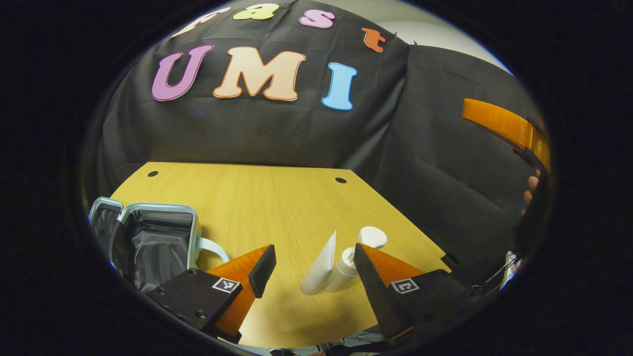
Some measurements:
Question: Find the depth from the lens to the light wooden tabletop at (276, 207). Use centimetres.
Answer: Around 43.1 cm.

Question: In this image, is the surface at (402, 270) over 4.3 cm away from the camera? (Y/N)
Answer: Y.

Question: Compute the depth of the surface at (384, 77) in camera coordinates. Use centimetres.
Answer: Approximately 62.8 cm.

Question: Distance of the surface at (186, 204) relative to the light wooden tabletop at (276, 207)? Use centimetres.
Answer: About 27.3 cm.

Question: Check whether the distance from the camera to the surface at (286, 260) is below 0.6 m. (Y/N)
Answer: Y.

